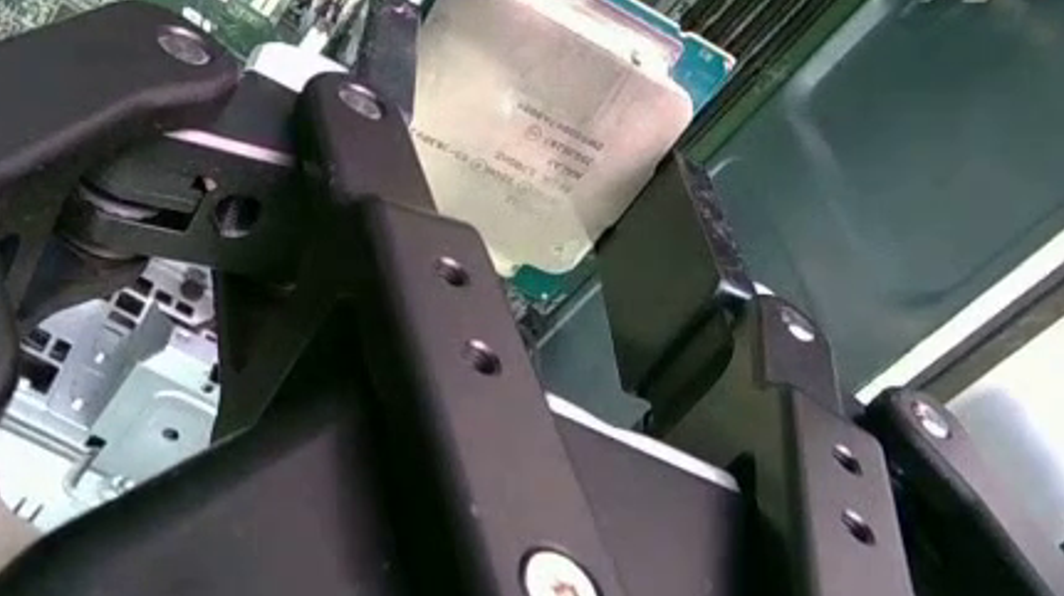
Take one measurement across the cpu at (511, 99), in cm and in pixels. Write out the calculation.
Actual size ≈ 4.3 cm
Edges: (415, 42), (647, 181)
Apparent size = sqrt((647 - 415)^2 + (181 - 42)^2) = 270 px
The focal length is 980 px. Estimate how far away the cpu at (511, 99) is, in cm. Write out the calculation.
Depth = focal length * actual size / apparent size = 980 * 4.3 / 270 = 15.6 cm
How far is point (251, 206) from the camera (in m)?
0.110
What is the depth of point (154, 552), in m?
0.060
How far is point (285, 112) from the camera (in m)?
0.116
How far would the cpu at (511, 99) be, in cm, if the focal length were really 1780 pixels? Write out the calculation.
Depth = focal length * actual size / apparent size = 1780 * 4.3 / 270 = 28.3 cm
